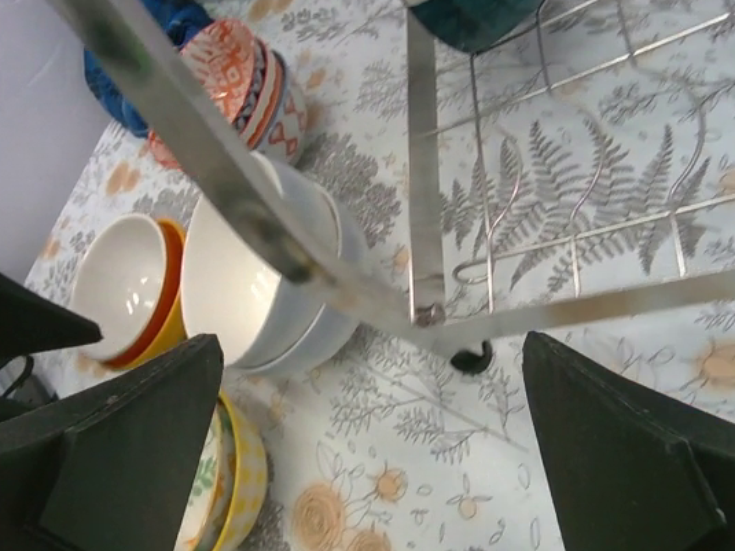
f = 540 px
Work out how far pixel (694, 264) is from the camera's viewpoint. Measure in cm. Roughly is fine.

Approximately 24 cm

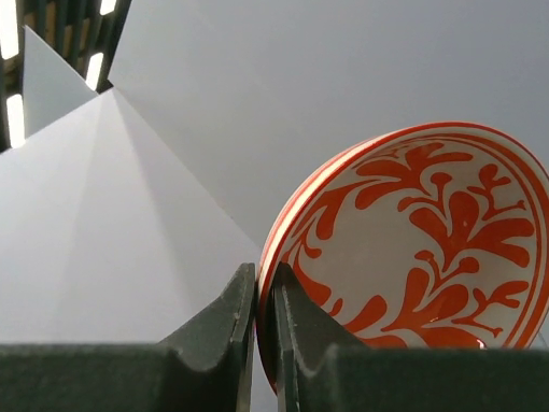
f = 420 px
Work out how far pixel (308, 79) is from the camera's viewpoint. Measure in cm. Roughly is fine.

Approximately 70 cm

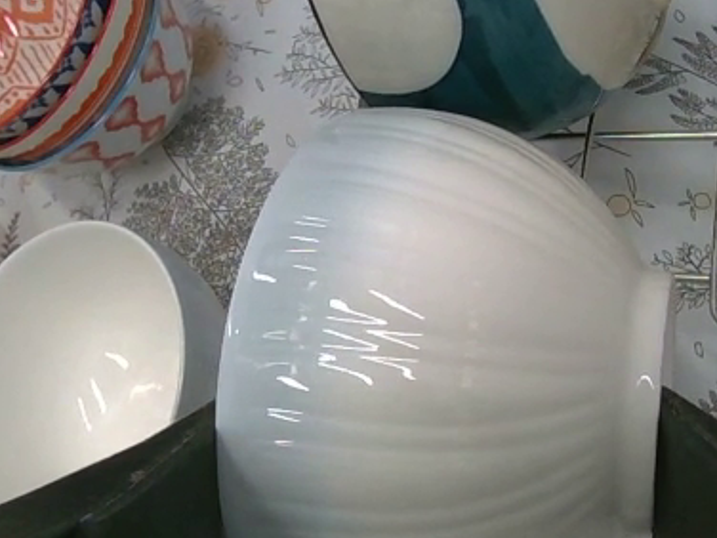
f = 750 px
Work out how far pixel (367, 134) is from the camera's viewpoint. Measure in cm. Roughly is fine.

Approximately 14 cm

